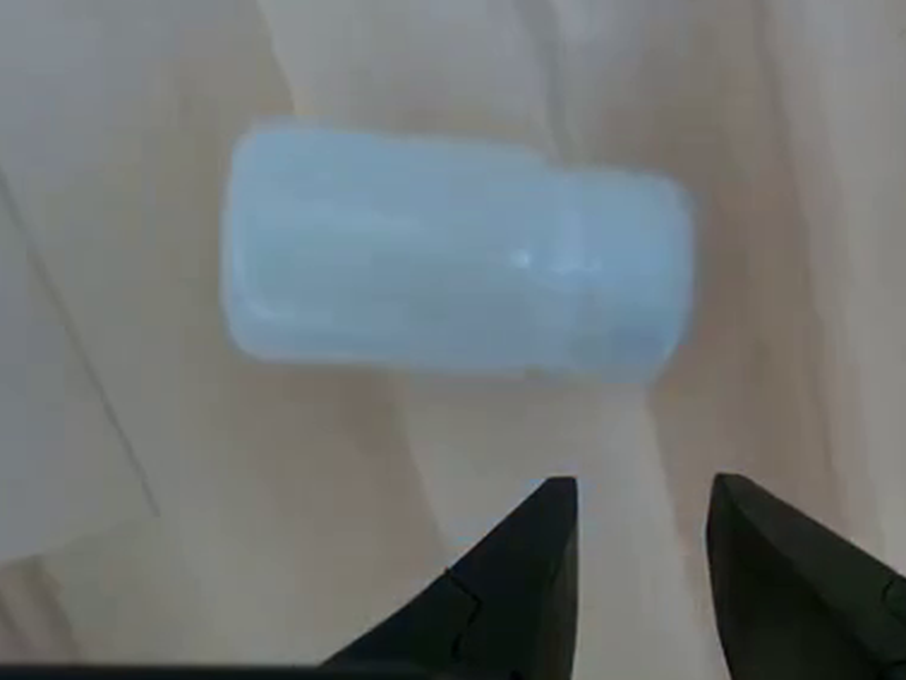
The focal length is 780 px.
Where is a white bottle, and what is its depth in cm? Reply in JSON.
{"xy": [432, 255], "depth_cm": 11.5}
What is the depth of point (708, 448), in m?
0.151
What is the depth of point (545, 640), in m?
0.070
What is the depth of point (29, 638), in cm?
13.6
